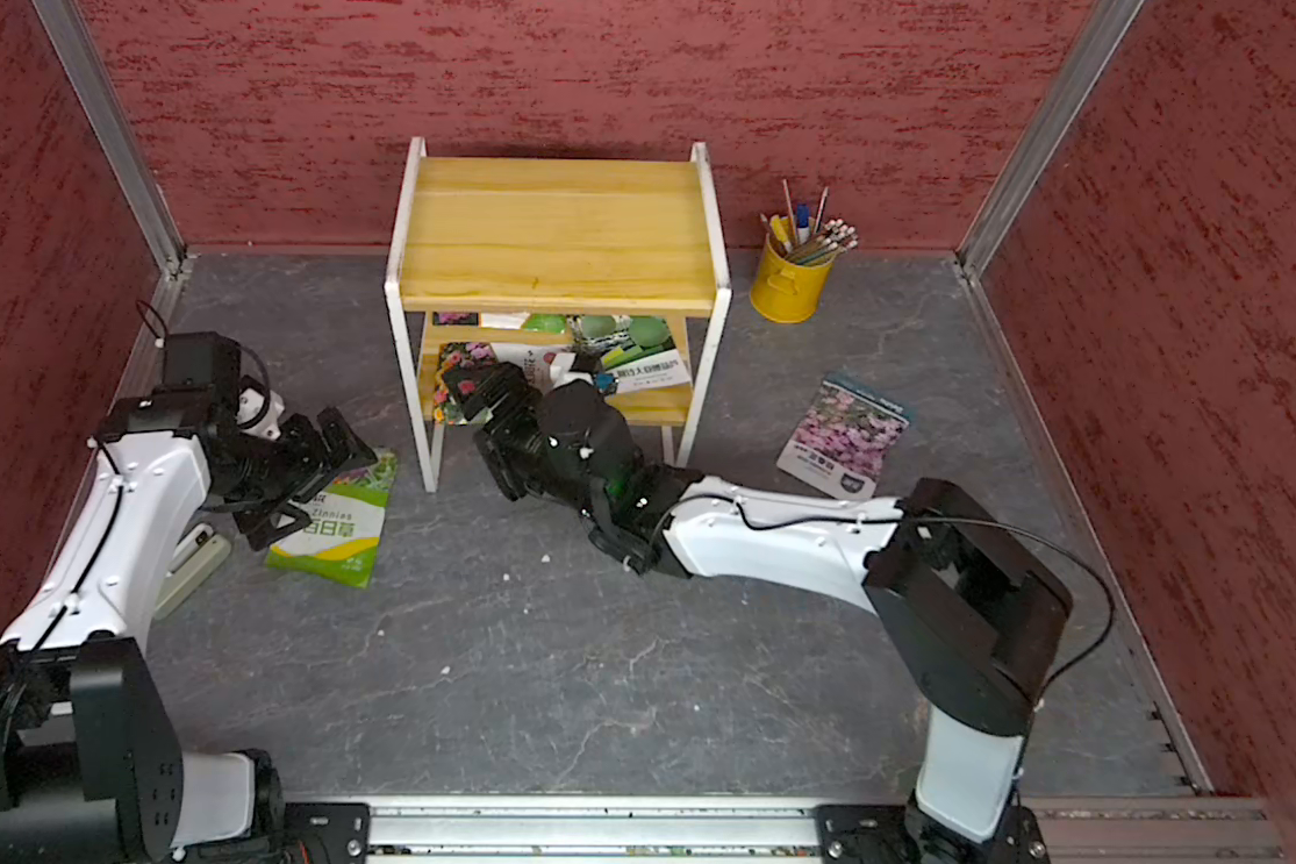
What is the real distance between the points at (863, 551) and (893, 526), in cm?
2.5
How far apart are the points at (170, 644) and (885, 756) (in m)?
0.724
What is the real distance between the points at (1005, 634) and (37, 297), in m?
0.976
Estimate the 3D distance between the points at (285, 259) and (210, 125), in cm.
21.4
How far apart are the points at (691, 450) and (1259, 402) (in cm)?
52.6
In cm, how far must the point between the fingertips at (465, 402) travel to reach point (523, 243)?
18.4
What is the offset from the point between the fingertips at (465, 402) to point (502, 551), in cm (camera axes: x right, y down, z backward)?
3.4, 17.4, -8.4
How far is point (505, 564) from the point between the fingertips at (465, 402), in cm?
20.2
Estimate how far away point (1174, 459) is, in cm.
89.0
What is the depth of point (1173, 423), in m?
0.890
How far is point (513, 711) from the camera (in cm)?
83.5
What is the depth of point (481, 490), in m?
0.987
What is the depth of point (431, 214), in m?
0.806
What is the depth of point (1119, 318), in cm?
97.9
